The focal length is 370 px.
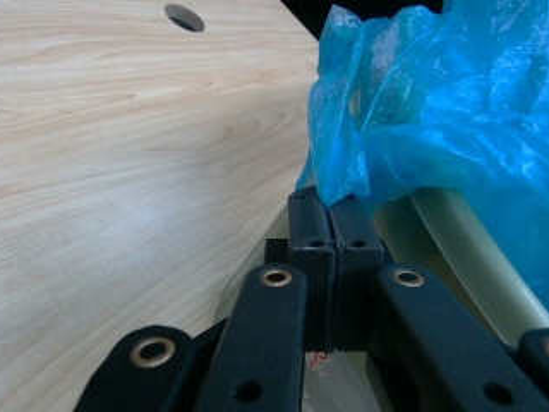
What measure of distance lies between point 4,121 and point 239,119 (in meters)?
0.202

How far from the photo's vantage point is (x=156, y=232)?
0.267 metres

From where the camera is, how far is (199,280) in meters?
0.263

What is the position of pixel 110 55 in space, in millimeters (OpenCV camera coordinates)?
(-151, -138, 344)

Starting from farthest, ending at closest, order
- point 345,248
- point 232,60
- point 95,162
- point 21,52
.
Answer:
point 232,60 > point 21,52 > point 95,162 > point 345,248

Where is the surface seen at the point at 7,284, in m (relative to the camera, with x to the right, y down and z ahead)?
(-0.145, 0.043, 0.204)

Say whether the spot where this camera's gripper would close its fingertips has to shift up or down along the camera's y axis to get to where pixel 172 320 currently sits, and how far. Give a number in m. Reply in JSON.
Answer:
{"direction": "down", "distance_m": 0.066}

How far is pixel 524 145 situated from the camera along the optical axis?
12.0 centimetres

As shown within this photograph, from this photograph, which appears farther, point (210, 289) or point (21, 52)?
point (21, 52)

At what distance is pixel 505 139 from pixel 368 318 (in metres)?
0.083

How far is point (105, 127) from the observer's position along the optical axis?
0.971 ft

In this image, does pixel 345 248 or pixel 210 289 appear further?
pixel 210 289

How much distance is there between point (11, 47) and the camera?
29.2cm

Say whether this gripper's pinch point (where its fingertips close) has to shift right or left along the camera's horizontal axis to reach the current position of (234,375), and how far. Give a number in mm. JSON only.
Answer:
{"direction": "left", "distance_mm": 19}

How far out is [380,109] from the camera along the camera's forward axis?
0.125 meters

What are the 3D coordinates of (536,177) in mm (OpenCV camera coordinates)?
(85, -9, 118)

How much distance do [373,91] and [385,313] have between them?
0.275 ft

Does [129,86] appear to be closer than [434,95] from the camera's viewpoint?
No

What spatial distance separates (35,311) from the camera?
0.203 meters

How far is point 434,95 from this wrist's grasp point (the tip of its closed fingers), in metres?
0.063

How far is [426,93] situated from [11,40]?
32.5 cm

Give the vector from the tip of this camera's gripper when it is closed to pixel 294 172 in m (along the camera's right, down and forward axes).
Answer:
(0.007, -0.041, 0.276)

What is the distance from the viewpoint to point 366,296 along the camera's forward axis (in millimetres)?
80

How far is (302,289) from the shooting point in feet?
0.229

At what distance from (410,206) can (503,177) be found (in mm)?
29

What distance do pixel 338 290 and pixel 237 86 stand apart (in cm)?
37.8

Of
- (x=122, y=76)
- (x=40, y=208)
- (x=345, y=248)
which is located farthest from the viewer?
(x=122, y=76)
